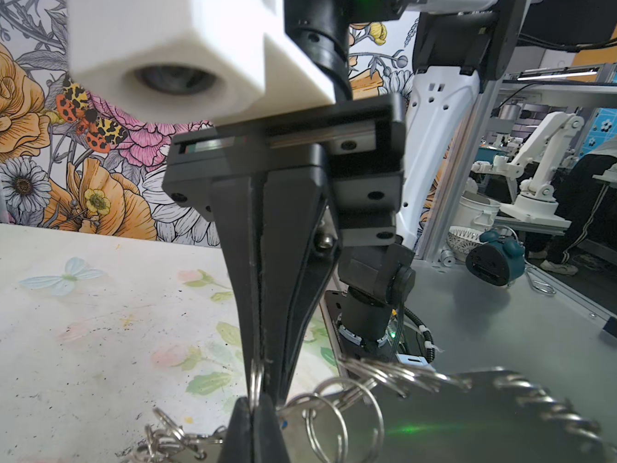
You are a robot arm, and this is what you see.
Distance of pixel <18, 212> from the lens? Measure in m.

0.620

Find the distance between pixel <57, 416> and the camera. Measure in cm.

25.4

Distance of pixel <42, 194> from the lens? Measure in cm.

61.7

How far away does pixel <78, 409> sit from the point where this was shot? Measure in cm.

26.5

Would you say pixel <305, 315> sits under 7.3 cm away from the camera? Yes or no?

No

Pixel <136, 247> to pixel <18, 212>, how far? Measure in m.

0.345

